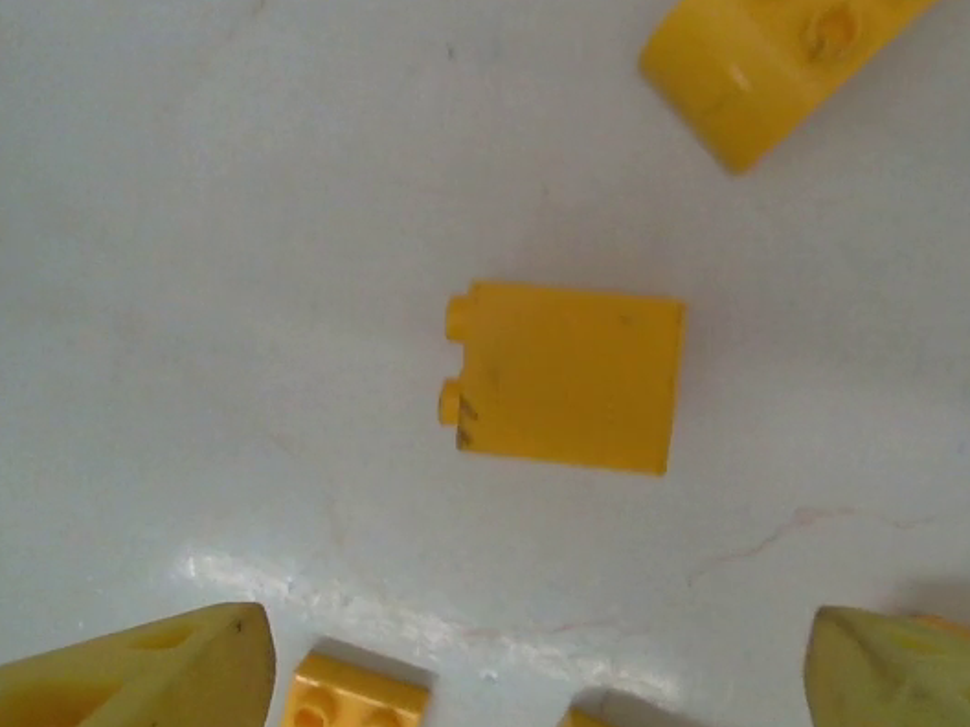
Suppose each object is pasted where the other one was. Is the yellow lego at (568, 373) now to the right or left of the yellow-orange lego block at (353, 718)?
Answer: left
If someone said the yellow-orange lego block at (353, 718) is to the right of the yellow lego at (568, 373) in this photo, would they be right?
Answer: no
